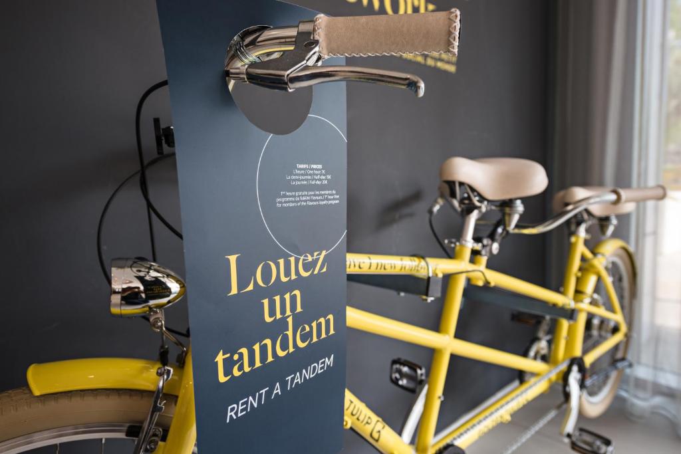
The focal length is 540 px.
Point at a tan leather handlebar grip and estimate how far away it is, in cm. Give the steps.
Pixel: (388, 33)
Endpoints: (314, 36), (458, 32)
Size in pixels = √((458 - 314)² + (36 - 32)²) = 144 px
Actual size ≈ 13.4 cm
Depth = focal length · actual size / size in pixels = 540 · 13.4 / 144 = 50.2 cm
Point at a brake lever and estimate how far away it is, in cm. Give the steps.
Pixel: (298, 62)
Endpoints: (227, 53), (423, 83)
Size in pixels = √((423 - 227)² + (83 - 53)²) = 198 px
Actual size ≈ 19.8 cm
Depth = focal length · actual size / size in pixels = 540 · 19.8 / 198 = 54.0 cm
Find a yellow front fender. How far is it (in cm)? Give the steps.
Pixel: (100, 375)
Endpoints: (26, 375), (181, 374)
Size in pixels = √((181 - 26)² + (375 - 374)²) = 155 px
Actual size ≈ 21.3 cm
Depth = focal length · actual size / size in pixels = 540 · 21.3 / 155 = 74.2 cm
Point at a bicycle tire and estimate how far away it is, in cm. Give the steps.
Pixel: (622, 348)
Endpoints: (597, 417), (630, 254)
Size in pixels = √((630 - 597)² + (417 - 254)²) = 166 px
Actual size ≈ 61.8 cm
Depth = focal length · actual size / size in pixels = 540 · 61.8 / 166 = 201.0 cm
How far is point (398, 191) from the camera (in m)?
1.574
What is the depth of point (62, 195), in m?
0.925
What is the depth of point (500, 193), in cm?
127.0
